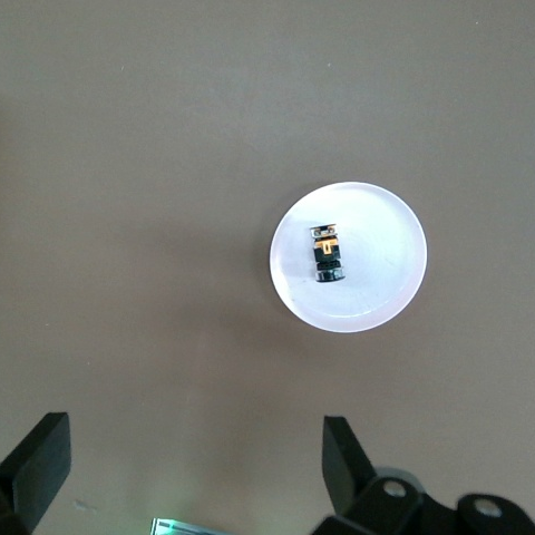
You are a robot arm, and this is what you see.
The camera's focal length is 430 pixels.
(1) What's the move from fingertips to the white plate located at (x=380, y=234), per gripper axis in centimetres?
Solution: right: 20 cm; up: 6 cm; forward: 36 cm
